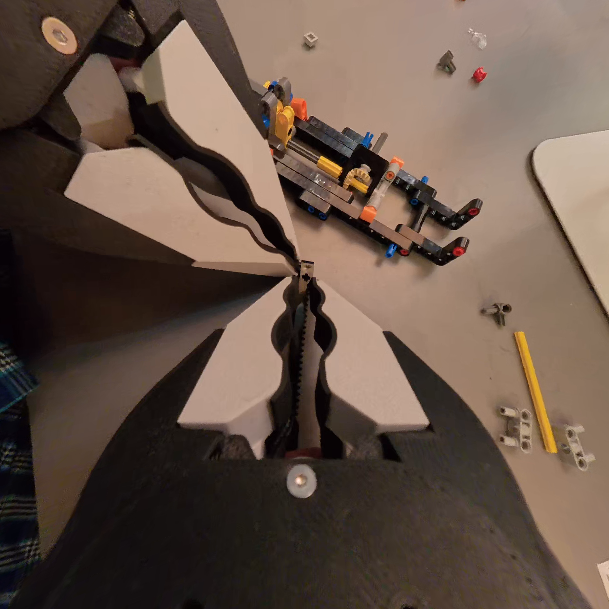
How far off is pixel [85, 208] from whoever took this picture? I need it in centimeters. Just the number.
7.4
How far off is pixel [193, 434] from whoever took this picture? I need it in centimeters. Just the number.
6.1
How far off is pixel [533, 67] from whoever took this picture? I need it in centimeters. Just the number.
23.5
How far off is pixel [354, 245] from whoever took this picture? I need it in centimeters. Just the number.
16.8
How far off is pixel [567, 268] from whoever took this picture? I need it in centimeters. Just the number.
18.9
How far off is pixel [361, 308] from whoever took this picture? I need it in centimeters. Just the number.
15.9
